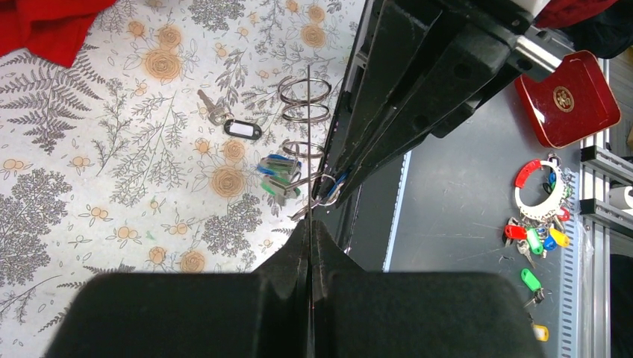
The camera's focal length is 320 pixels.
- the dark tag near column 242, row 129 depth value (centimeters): 42.3
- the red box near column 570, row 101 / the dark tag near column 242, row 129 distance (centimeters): 67.0
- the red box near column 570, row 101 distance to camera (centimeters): 65.4
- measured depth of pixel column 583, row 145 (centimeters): 64.5
